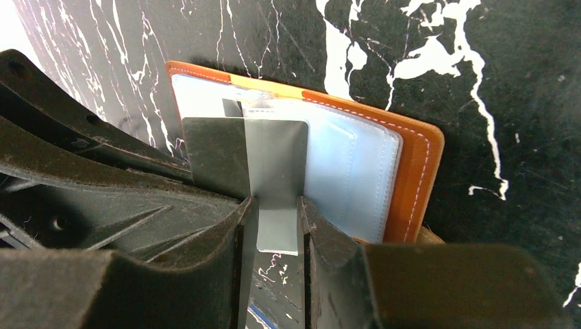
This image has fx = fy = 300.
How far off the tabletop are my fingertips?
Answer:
1.5cm
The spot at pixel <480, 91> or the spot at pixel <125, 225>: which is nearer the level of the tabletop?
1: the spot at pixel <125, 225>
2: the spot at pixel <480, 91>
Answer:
2: the spot at pixel <480, 91>
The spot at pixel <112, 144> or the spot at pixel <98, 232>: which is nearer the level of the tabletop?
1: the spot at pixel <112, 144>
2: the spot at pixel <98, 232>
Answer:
1: the spot at pixel <112, 144>
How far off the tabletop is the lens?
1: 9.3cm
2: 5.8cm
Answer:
1: 9.3cm
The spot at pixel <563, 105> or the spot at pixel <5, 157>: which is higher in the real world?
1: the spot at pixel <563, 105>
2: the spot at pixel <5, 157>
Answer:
2: the spot at pixel <5, 157>
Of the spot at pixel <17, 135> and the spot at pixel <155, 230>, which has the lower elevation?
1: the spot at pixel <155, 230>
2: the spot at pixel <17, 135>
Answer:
1: the spot at pixel <155, 230>
